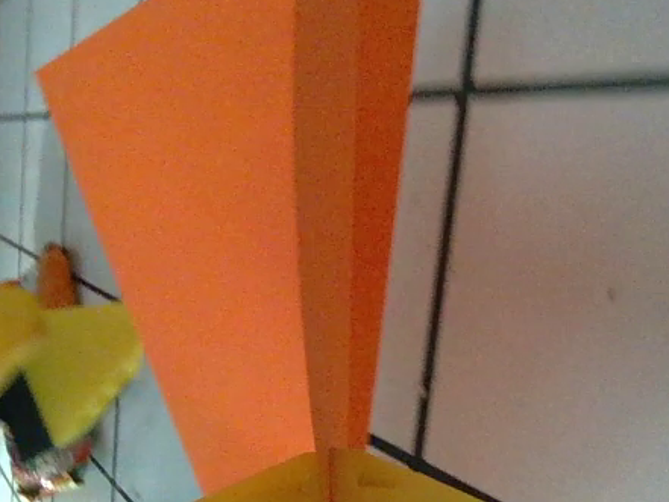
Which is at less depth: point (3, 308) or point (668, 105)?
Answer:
Point (668, 105) is closer to the camera.
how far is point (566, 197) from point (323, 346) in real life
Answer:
Straight line: 0.072 metres.
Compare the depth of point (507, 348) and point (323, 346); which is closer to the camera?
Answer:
Point (323, 346), I think.
